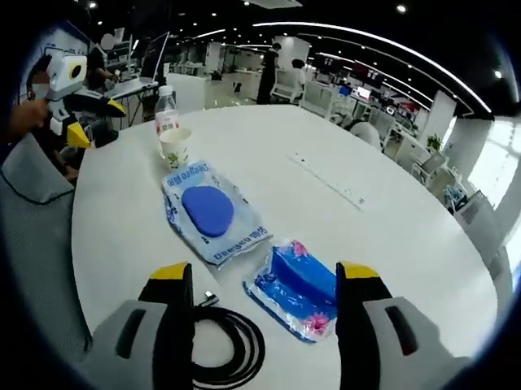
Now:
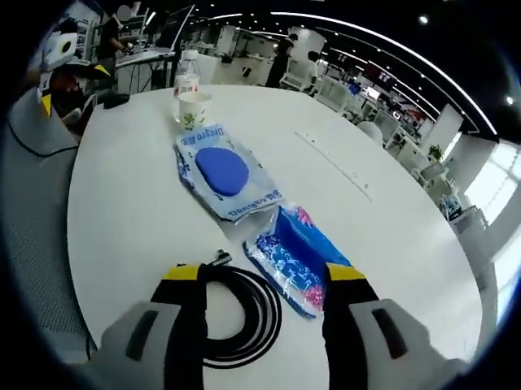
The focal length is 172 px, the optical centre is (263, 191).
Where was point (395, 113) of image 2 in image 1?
[388, 108]
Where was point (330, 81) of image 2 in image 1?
[320, 86]
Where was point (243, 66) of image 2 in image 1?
[233, 81]
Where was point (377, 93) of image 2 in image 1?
[367, 91]
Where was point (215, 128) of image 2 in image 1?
[199, 165]
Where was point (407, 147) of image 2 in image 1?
[405, 142]
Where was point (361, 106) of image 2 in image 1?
[354, 108]
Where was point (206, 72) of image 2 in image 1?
[196, 94]
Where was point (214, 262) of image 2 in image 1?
[202, 304]
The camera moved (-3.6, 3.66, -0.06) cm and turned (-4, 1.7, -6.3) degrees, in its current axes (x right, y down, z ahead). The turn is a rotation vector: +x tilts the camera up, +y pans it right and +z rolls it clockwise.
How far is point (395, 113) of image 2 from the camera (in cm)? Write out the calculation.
Match in image 1: (388, 108)
Lens distortion: too large to triangulate
Depth by eye ≈ 322.6 cm
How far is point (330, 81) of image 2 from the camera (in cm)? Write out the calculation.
Match in image 1: (320, 86)
Lens distortion: too large to triangulate
Depth by eye ≈ 207.2 cm
